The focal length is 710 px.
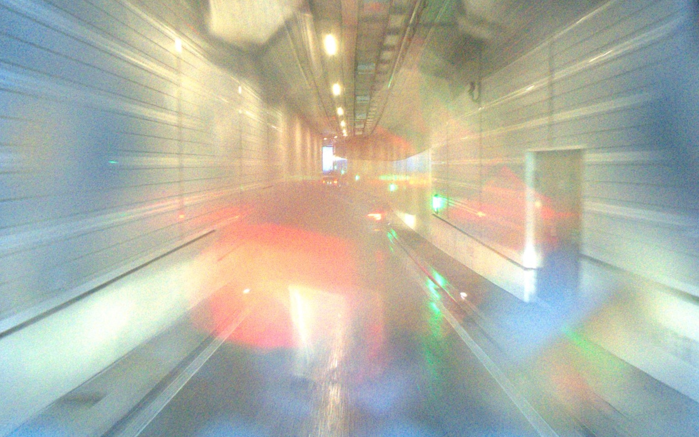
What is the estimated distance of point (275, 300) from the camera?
11312 mm

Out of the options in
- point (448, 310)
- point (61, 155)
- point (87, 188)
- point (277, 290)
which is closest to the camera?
point (61, 155)

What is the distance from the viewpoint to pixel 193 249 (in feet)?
32.5

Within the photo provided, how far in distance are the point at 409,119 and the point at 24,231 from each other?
2843 cm

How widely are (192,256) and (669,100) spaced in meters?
6.32

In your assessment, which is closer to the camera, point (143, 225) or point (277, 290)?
point (143, 225)

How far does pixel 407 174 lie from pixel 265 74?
16.5 metres

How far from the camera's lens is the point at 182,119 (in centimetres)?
919

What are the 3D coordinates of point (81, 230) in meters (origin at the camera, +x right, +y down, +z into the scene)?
(-2.14, 0.09, 5.77)

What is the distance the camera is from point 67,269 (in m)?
5.42

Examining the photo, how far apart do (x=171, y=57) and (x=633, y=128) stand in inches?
211

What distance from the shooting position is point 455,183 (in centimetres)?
1794

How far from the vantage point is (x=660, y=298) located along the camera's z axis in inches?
241

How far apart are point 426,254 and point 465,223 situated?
3380mm

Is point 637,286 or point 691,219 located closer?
point 691,219

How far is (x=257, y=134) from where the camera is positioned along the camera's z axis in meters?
16.6

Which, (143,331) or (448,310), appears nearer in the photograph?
(143,331)

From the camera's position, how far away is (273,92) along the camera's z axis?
20360 mm

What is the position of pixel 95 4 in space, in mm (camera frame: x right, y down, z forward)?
(-2139, -1719, 6050)

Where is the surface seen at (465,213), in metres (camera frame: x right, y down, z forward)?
(2.73, -0.12, 16.62)

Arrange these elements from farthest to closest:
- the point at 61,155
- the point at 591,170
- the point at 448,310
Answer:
the point at 448,310
the point at 591,170
the point at 61,155

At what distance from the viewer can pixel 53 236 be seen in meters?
5.23

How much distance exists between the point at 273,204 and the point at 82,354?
14207 mm
